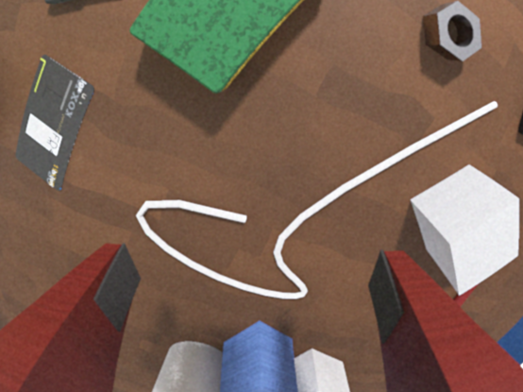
Along the gripper's axis, how far is the card ahead of the jaws? Measure in cm.
Around 8.7cm.
How far should the end effector advance along its axis to be level with the nut? Measure in cm.
Around 10.4cm.
Quick one: fingertip distance to the cup? Measure in cm.
Around 18.8cm.
Horizontal alignment with the sponge at <217, 20> requires moving which way, left or right?
Left.
Is the cube at <468, 227> sitting left or right of the fingertips?
Right.
Give me the side offset to the card, measured from the fingertips. Measure in cm.
Left: 14.5cm.
